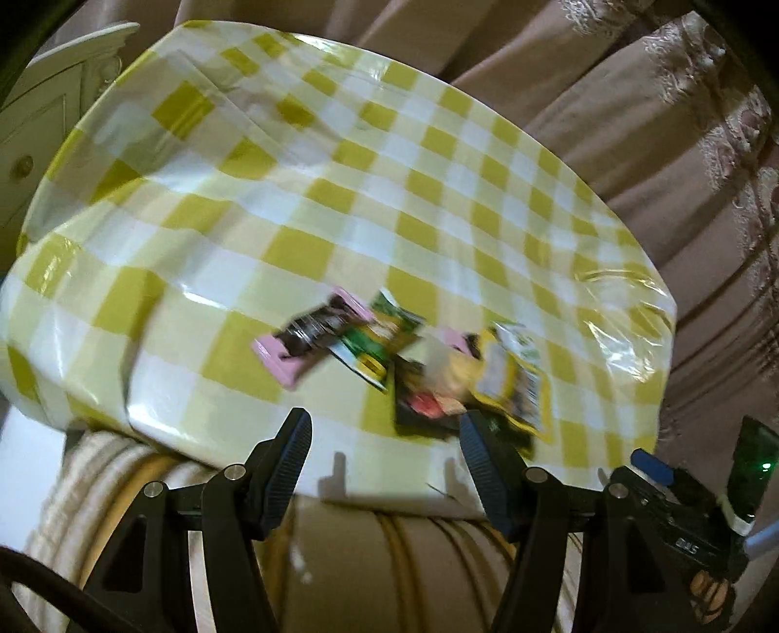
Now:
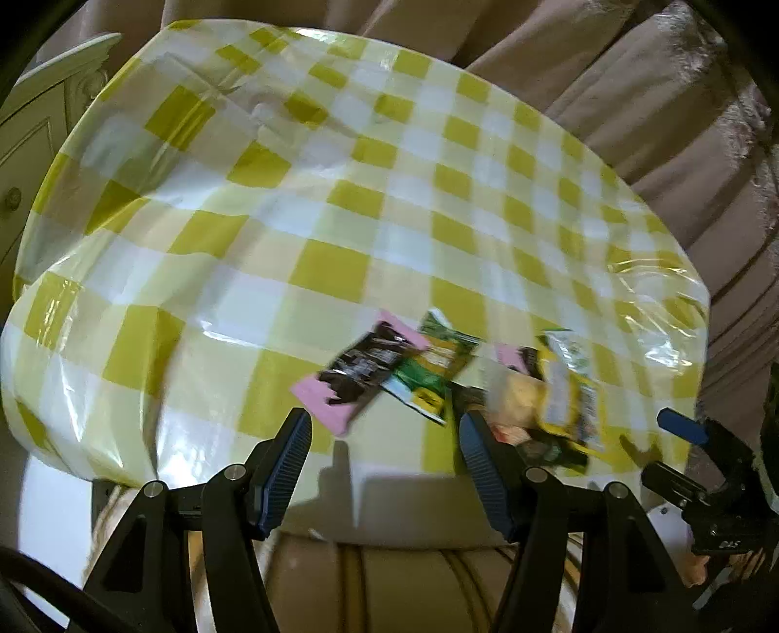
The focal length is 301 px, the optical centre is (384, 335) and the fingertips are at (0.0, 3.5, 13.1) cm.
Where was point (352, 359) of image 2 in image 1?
[305, 323]
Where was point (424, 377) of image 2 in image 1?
[367, 344]
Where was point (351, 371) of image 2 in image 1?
[303, 334]
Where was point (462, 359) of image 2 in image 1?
[406, 335]
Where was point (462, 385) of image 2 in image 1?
[405, 358]
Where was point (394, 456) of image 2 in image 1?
[336, 412]
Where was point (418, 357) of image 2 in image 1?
[364, 327]
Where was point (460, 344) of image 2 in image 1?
[404, 320]
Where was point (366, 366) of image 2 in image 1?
[316, 329]
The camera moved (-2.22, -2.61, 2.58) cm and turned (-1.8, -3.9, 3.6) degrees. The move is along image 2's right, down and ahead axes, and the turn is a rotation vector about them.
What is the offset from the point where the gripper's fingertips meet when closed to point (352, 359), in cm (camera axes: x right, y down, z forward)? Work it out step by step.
Same point in image 1: (305, 323)
Lens distortion: small
Without the rotation = (305, 323) rotated by (1.8, 3.9, -3.6) degrees = (326, 318)
Disparity in y = 318 - 359 = -41 px
Pixels from centre = 318 - 335 = -17 px
Depth = (focal length * move down - pixels from centre * move ahead) / disparity = (301 * (-2.61) - (-17) * 2.58) / (-41) = (-785.61 - (-43.86)) / (-41) = -741.75 / (-41) = 18.1 cm
Right of the camera = (x - centre x) * depth / focal length = (352 - 384) * 18.1 / 301 = -1.9 cm
Down from the camera = (y - centre y) * depth / focal length = (359 - 335) * 18.1 / 301 = 1.4 cm
From the fingertips = (right, down, depth) - fingertips = (-1.9, 1.4, 18.1) - (0.0, 3.5, 13.1) = (-1.9, -2.1, 5.0) cm
Would closing now pinch that exact spot? no
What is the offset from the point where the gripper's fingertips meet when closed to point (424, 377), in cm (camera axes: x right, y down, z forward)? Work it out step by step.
Same point in image 1: (367, 344)
Lens distortion: small
Without the rotation = (367, 344) rotated by (1.8, 3.9, -3.6) degrees = (388, 335)
Disparity in y = 335 - 377 = -42 px
Pixels from centre = 335 - 335 = 0 px
Depth = (focal length * move down - pixels from centre * move ahead) / disparity = (301 * (-2.61) - 0 * 2.58) / (-42) = (-785.61 - 0) / (-42) = -785.61 / (-42) = 18.7 cm
Right of the camera = (x - centre x) * depth / focal length = (424 - 384) * 18.7 / 301 = 2.5 cm
Down from the camera = (y - centre y) * depth / focal length = (377 - 335) * 18.7 / 301 = 2.6 cm
From the fingertips = (right, down, depth) - fingertips = (2.5, 2.6, 18.7) - (0.0, 3.5, 13.1) = (2.5, -0.9, 5.6) cm
Would closing now pinch that exact spot? no
